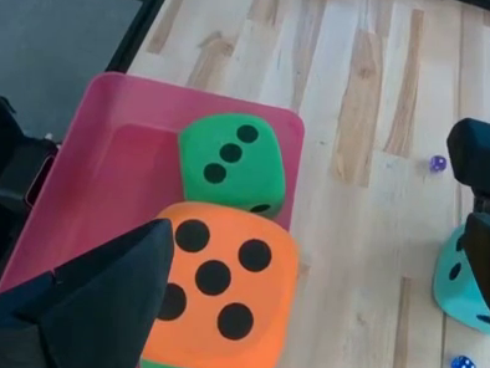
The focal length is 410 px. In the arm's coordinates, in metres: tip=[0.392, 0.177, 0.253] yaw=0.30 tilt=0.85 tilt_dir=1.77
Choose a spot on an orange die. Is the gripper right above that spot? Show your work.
Orange die: at (220, 291)
Where the gripper would land: (287, 306)
Offset right in the image ≈ -0.032 m
Offset up in the image ≈ 0.005 m
Image right, in the arm's axes = (cos(yaw), sin(yaw)) = (cos(0.30), sin(0.30)) = (0.955, 0.296)
Image up, in the arm's axes = (-sin(yaw), cos(yaw)) = (-0.296, 0.955)
Move = offset right × image right + offset up × image up = -0.032 × (0.955, 0.296) + 0.005 × (-0.296, 0.955) = (-0.032, -0.005) m
Target = tip + move = (0.392, 0.177) + (-0.032, -0.005) = (0.360, 0.172) m
Length of the move = √((-0.032)² + (-0.005)²) = 0.032 m
Lined up (within 0.02 m)? 0.032 ≥ 0.02, so no
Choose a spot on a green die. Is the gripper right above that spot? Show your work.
Green die: at (230, 163)
Where the gripper would land: (287, 306)
Offset right in the image ≈ -0.037 m
Offset up in the image ≈ 0.115 m
Image right, in the arm's axes = (cos(yaw), sin(yaw)) = (cos(0.30), sin(0.30)) = (0.955, 0.296)
Image up, in the arm's axes = (-sin(yaw), cos(yaw)) = (-0.296, 0.955)
Move = offset right × image right + offset up × image up = -0.037 × (0.955, 0.296) + 0.115 × (-0.296, 0.955) = (-0.069, 0.099) m
Target = tip + move = (0.392, 0.177) + (-0.069, 0.099) = (0.323, 0.276) m
Length of the move = √((-0.069)² + 0.099²) = 0.121 m
Lined up (within 0.02 m)? 0.121 ≥ 0.02, so no
